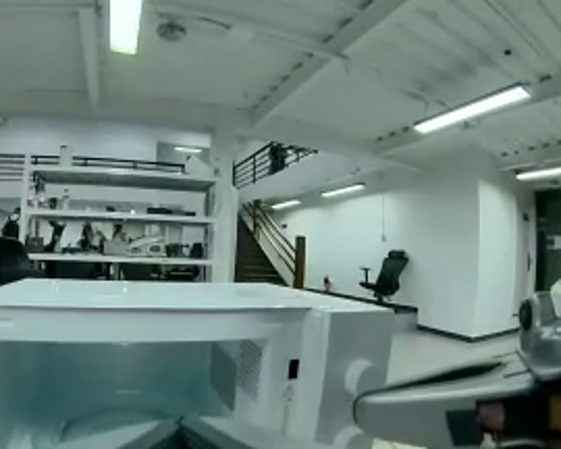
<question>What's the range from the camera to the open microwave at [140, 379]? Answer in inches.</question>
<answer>18.1 in</answer>
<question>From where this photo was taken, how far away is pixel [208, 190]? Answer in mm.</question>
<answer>3627 mm</answer>
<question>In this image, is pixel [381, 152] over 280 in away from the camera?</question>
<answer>No</answer>
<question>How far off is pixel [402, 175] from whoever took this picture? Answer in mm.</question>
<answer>5766 mm</answer>
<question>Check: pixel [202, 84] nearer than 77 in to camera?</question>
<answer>No</answer>
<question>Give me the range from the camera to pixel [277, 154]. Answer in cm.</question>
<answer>569.7 cm</answer>
